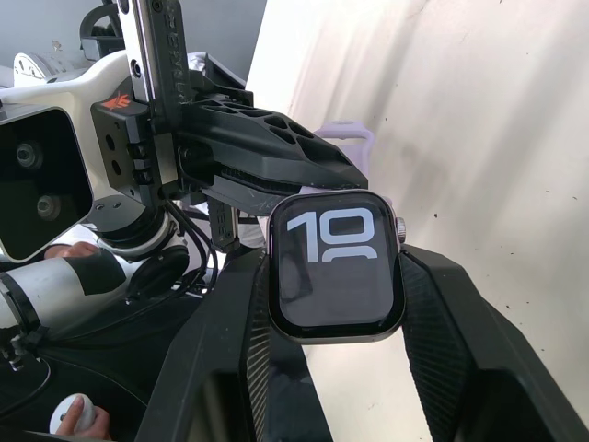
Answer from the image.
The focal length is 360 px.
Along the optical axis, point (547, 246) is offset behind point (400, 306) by 1 inch.
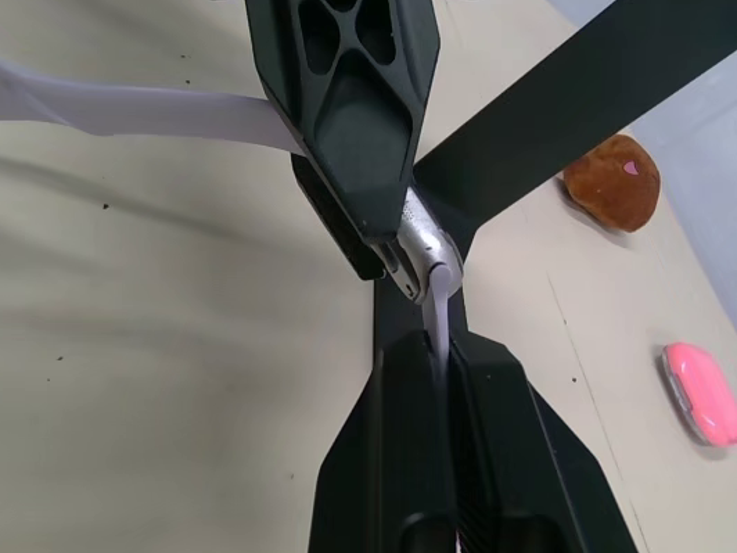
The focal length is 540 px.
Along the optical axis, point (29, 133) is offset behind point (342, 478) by 4 inches.
